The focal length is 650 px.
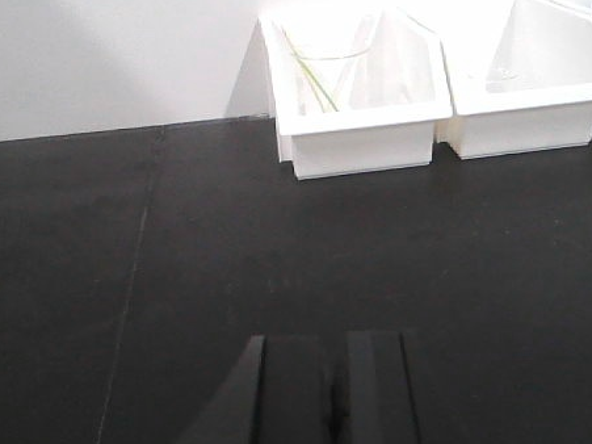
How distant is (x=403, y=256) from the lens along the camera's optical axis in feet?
1.552

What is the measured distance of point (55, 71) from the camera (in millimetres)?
751

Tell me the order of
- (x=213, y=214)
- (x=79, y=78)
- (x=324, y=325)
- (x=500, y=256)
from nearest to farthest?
(x=324, y=325)
(x=500, y=256)
(x=213, y=214)
(x=79, y=78)

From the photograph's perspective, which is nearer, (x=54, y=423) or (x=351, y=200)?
(x=54, y=423)

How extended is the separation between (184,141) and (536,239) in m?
0.407

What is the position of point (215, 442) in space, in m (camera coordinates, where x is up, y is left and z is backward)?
(-0.028, 0.010, -0.084)

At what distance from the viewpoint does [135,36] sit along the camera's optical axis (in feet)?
2.433

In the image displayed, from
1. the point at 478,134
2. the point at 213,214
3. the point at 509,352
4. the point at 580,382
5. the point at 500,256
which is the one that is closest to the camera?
the point at 580,382

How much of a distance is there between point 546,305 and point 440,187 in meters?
0.184

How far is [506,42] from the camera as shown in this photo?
0.774 m

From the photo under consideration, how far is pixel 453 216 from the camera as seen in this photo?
0.521 meters

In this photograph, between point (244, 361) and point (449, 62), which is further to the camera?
point (449, 62)

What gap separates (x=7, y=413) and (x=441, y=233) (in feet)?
1.035

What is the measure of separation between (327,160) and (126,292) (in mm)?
227

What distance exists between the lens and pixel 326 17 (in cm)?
74.5

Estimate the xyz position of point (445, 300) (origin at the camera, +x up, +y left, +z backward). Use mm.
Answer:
(-51, -98, -421)

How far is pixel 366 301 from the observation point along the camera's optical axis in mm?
428

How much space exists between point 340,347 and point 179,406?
99mm

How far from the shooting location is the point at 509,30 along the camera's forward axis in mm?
767

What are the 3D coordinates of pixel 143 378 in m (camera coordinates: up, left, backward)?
(-0.091, 0.088, -0.380)

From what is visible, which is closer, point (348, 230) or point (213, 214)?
point (348, 230)

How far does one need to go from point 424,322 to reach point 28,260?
31.1cm

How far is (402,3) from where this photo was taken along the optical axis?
29.58 inches
